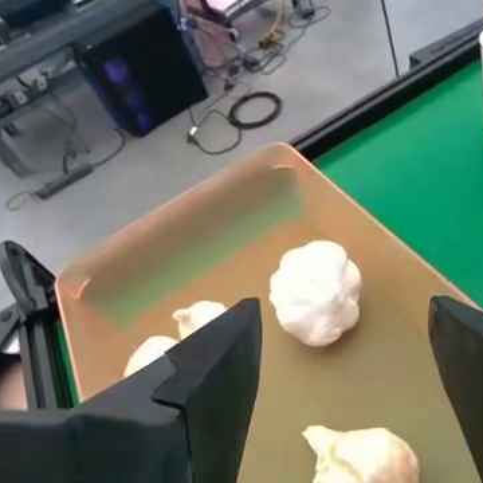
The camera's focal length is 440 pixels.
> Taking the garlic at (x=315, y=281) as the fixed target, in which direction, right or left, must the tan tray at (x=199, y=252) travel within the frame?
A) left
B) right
B) right
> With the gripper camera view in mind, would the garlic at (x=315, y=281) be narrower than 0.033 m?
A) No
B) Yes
A) No
